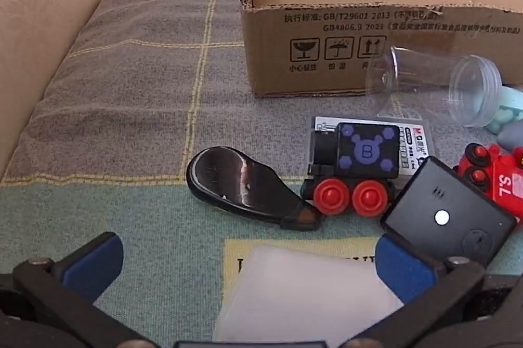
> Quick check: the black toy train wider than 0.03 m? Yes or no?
yes
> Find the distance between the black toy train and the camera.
0.202 m
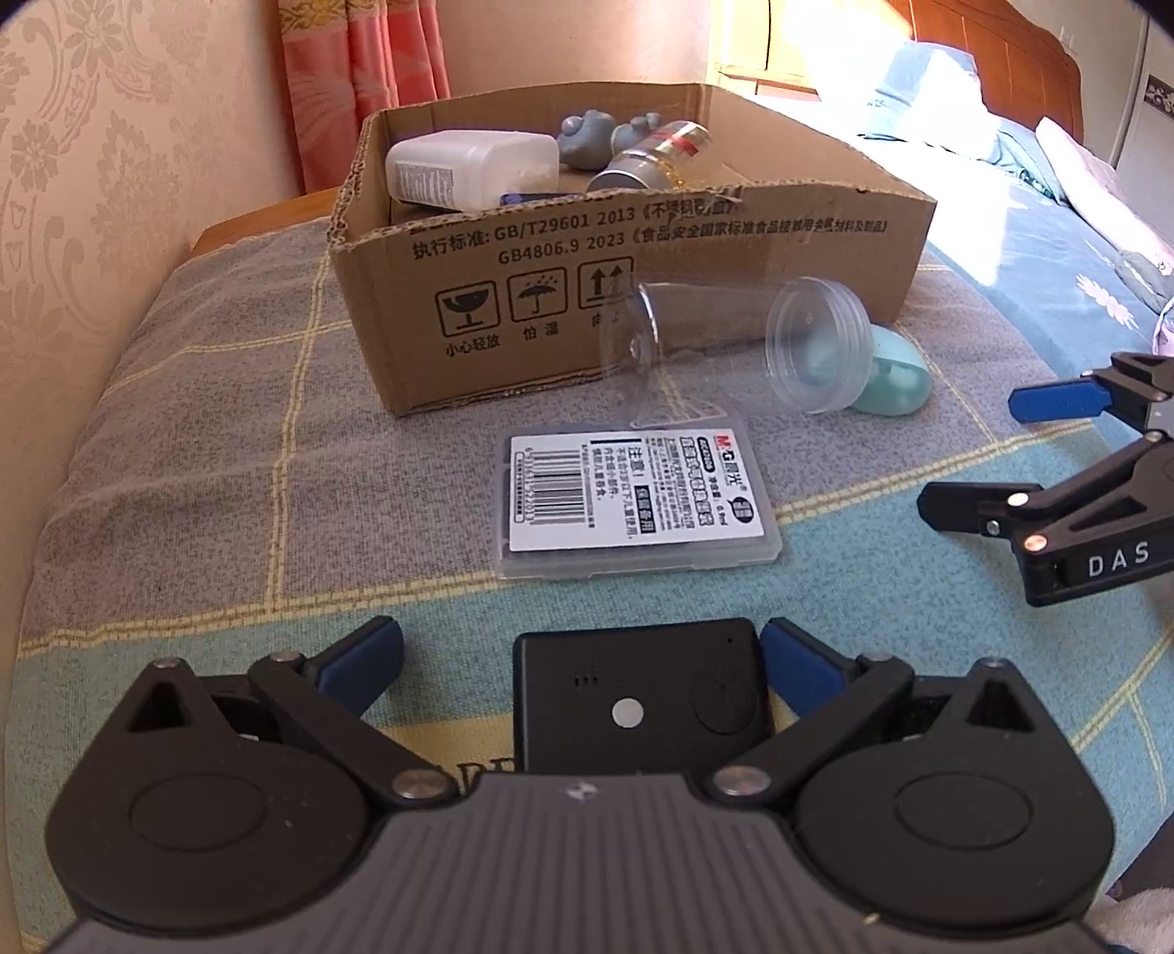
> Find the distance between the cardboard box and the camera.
0.170 m
